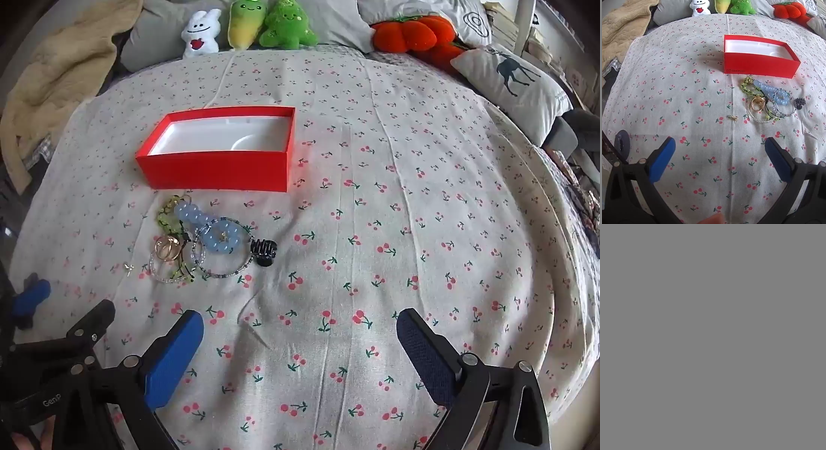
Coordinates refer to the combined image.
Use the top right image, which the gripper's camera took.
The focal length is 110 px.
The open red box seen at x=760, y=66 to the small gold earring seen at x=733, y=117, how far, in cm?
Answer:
roughly 12.6 centimetres
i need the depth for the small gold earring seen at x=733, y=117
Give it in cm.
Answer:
Roughly 17.5 centimetres from the viewpoint.
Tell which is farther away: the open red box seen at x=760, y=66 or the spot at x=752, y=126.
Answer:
It would be the open red box seen at x=760, y=66.
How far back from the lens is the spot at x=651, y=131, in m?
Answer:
Around 0.179 metres.
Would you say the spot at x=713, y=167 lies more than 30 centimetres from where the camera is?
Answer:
No.
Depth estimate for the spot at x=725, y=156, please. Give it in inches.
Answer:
I'd estimate 5.7 inches.
